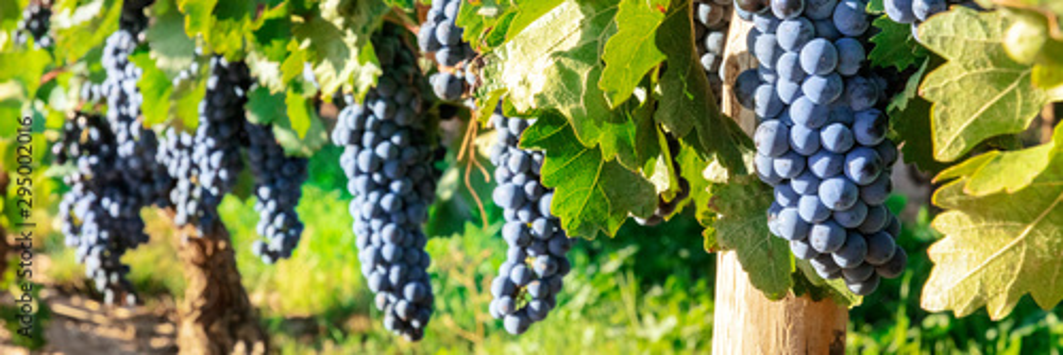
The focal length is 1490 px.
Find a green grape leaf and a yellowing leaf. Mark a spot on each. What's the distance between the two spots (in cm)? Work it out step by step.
Green grape leaf: at (585, 181), depth ~ 80.6 cm
Yellowing leaf: at (751, 234), depth ~ 78.7 cm
Offset across the image ~ 9.1 cm
Depth offset = 80.6 - 78.7 = 1.9 cm
Total distance = sqrt(offset across the image**2 + depth offset**2) = sqrt(9.1**2 + 1.9**2) = 9.3 cm
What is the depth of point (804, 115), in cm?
71.1
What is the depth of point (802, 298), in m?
0.860
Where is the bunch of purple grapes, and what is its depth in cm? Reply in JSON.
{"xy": [392, 186], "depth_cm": 108.4}
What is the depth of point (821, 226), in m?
0.716
